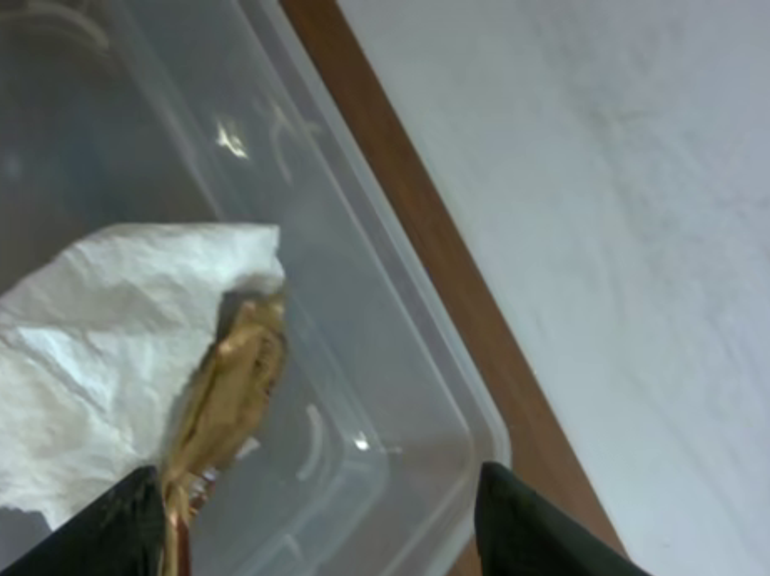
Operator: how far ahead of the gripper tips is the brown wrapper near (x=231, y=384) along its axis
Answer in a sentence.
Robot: In the gripper's forward direction, the gap from the tips to the brown wrapper near (x=231, y=384) measures 0.12 metres.
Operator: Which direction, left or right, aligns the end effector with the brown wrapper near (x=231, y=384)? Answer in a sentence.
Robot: To grasp the brown wrapper near (x=231, y=384), the jaws have to slide left.
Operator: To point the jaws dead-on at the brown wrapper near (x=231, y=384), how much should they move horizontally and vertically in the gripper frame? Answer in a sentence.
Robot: The in-plane displacement from the gripper axis to the brown wrapper near (x=231, y=384) amounts to 0.04 metres left and 0.06 metres down.
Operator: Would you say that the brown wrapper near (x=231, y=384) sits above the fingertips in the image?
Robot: Yes.
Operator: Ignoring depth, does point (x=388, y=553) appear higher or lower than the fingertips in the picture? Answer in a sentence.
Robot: Point (x=388, y=553) is lower in the picture.
